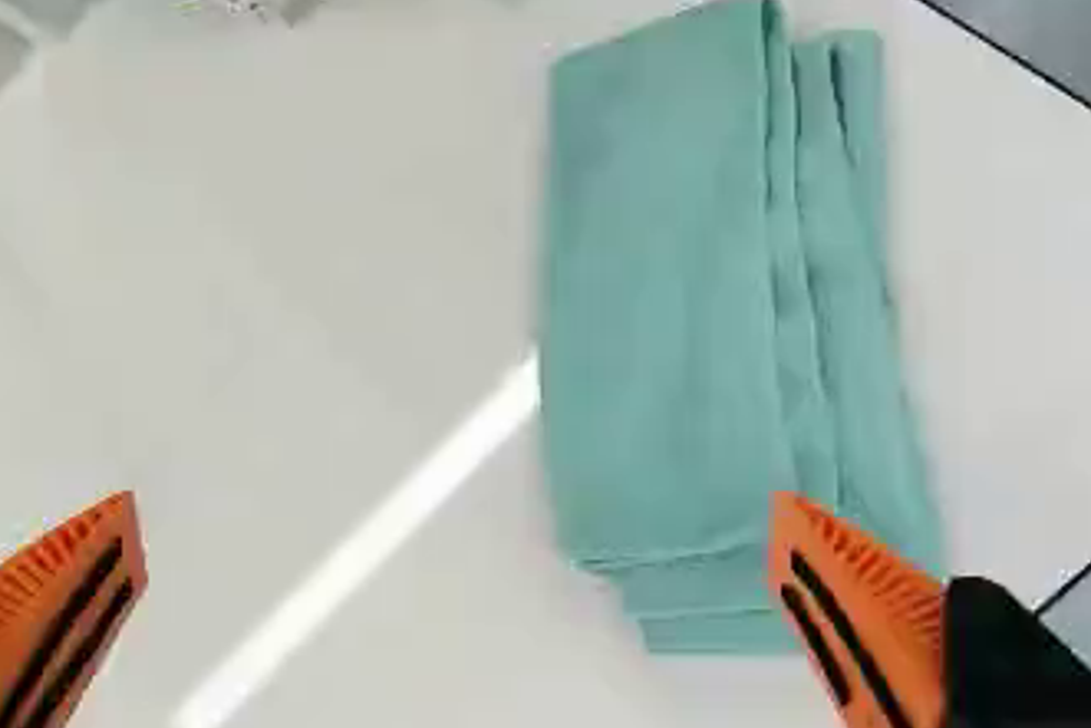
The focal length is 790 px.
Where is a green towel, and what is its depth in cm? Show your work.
Location: (723, 373)
Edges: (682, 13), (760, 651)
Size in the image = √((760 − 682)² + (651 − 13)²) = 643 px
Real size ≈ 25.7 cm
Depth = focal length × real size ÷ size in the image = 790 × 25.7 ÷ 643 = 31.6 cm
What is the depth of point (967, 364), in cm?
30.3
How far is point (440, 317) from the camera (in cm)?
38.3
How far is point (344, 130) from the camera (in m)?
0.41
